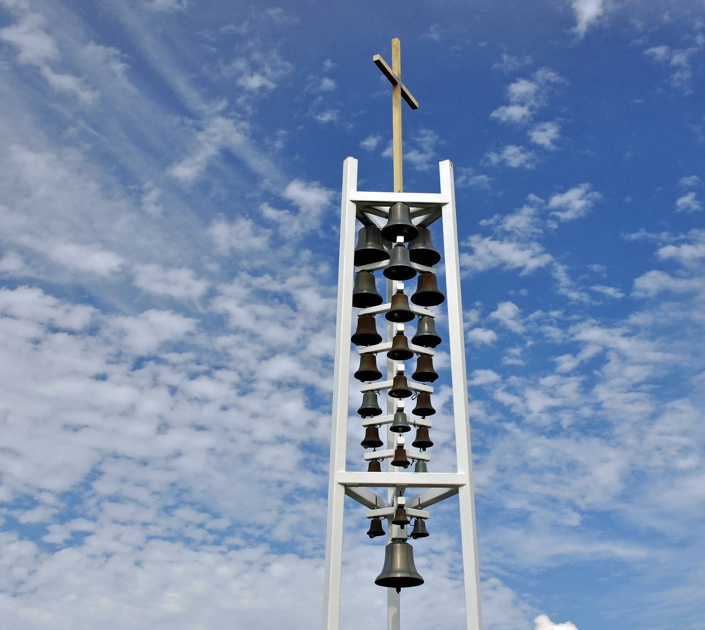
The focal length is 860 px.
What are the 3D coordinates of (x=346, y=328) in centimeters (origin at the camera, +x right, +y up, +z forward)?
(-9, -22, 1393)

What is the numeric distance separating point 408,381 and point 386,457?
1387mm

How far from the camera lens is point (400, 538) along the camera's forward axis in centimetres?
1420

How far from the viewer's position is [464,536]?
12.5 m

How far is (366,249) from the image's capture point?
15000 millimetres

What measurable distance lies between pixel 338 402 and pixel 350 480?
126 cm

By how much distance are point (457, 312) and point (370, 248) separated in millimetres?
2016

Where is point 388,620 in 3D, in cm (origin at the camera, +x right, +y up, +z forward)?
(63, -539, 1523)

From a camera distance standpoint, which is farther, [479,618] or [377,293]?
[377,293]

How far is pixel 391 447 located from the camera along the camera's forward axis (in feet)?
52.1

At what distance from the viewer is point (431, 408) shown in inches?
614

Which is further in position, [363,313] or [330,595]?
[363,313]

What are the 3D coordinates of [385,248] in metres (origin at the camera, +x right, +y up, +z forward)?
(0.60, 1.21, 15.77)

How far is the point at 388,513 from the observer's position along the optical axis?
14.2 metres

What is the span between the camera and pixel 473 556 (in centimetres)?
1233

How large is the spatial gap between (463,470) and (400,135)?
6490 mm

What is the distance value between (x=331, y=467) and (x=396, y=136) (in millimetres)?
6437

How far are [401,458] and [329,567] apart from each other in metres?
3.08

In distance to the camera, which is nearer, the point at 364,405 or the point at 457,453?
the point at 457,453

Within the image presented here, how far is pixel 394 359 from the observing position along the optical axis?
591 inches

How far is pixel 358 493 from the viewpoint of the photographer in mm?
13578
